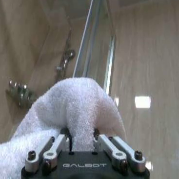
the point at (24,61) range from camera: 140.3 centimeters
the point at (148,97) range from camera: 105.5 centimeters
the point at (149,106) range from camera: 103.2 centimeters
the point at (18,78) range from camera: 134.7 centimeters
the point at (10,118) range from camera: 127.9 centimeters
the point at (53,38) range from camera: 165.3 centimeters
